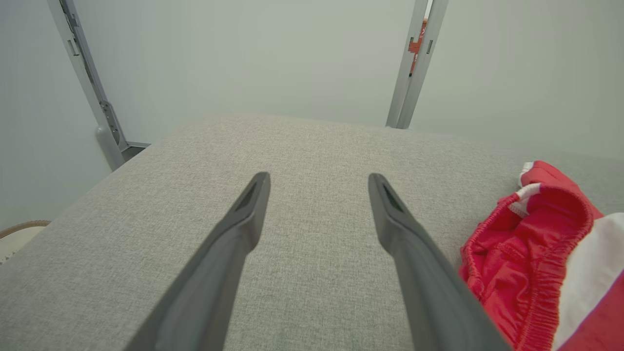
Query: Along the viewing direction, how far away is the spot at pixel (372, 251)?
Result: Looks like 217 mm.
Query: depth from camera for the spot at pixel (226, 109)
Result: That's 805 mm.
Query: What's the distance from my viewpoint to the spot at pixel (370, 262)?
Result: About 208 mm from the camera.
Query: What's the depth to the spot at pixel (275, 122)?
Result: The depth is 448 mm.
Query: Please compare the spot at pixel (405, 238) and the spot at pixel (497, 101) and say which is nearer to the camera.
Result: It's the spot at pixel (405, 238).
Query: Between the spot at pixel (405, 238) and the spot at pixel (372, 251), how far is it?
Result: Roughly 155 mm.
